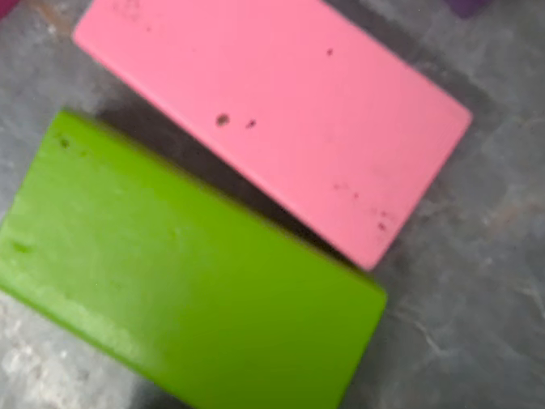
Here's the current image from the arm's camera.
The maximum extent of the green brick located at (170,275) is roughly 6.0 cm.
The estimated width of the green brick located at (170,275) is 3.0 cm.
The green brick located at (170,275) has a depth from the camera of 8.8 cm.
